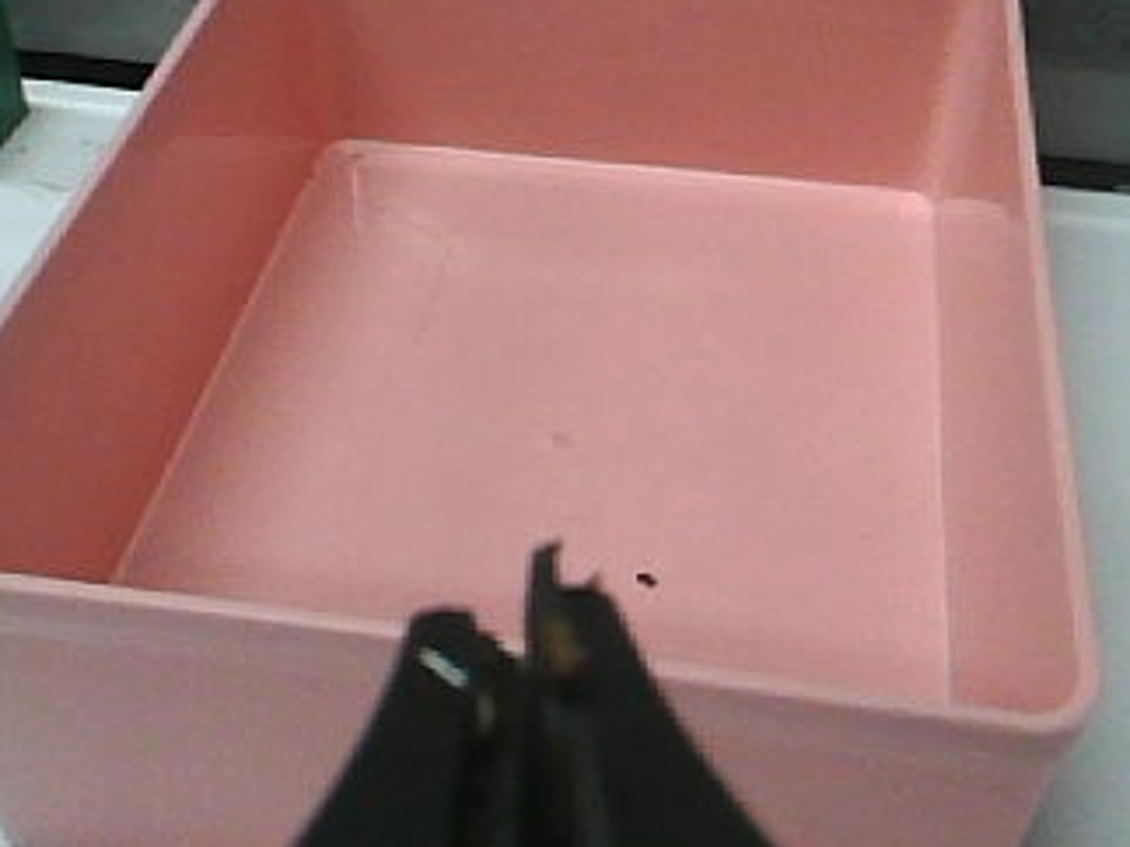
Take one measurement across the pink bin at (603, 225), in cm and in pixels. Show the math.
Real span ≈ 23.5 cm
Edges: (0, 311), (1069, 470)
Span in pixels = √((1069 − 0)² + (470 − 311)²) = 1081 px
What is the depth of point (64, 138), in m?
0.63
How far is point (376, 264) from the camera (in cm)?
56.5
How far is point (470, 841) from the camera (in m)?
0.09
